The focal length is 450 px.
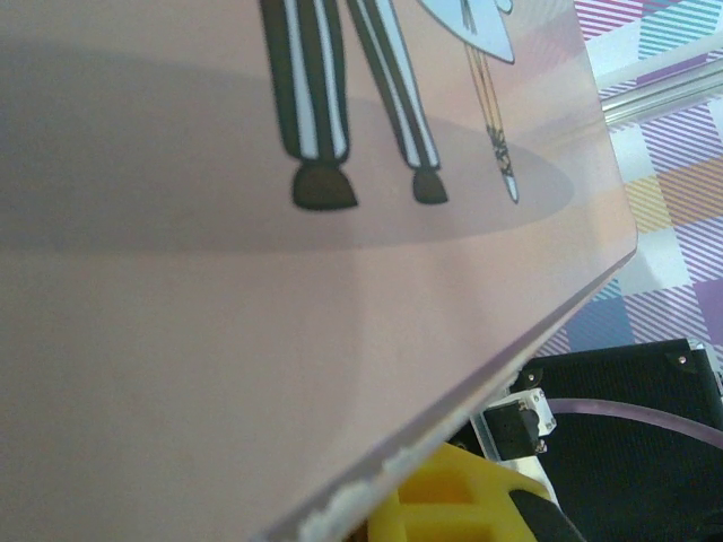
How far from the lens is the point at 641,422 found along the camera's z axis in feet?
1.58

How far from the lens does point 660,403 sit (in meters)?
0.48

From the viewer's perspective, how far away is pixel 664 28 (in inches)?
22.63

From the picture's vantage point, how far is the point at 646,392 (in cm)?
48.3

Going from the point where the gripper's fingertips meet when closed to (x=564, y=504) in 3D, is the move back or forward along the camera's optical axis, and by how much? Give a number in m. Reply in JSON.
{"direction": "forward", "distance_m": 0.410}

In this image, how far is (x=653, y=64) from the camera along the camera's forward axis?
0.64m

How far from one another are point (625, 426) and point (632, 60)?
1.649 feet

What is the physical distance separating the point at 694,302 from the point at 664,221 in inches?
4.83

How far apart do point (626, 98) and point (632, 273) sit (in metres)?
0.27

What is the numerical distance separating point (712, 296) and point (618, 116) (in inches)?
11.83

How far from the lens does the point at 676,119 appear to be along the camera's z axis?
2.194ft

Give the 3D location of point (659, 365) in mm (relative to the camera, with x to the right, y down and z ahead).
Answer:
(335, 102, 483)

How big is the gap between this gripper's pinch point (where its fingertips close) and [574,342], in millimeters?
665

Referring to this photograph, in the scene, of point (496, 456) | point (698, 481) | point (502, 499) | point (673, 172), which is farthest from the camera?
point (673, 172)

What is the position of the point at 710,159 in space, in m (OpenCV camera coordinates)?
(0.515, -0.164, 0.636)

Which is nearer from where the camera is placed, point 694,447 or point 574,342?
point 694,447

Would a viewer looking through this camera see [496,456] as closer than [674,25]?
Yes

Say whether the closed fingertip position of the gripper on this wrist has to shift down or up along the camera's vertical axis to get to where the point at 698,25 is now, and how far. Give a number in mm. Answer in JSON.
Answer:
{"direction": "up", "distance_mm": 359}

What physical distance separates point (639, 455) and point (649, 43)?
53.3 centimetres

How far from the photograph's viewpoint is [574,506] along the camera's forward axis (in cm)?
49.7

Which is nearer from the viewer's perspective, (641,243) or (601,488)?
(601,488)

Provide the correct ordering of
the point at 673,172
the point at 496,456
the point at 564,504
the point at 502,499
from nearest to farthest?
1. the point at 502,499
2. the point at 496,456
3. the point at 564,504
4. the point at 673,172

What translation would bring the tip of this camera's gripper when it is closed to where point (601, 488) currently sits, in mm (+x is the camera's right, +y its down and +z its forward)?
(273, 205, 395)

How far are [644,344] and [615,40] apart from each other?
401 mm

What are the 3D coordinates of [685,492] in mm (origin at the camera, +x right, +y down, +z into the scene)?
(339, 226, 451)

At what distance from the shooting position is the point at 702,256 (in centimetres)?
61.4

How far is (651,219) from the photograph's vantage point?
65.5 centimetres
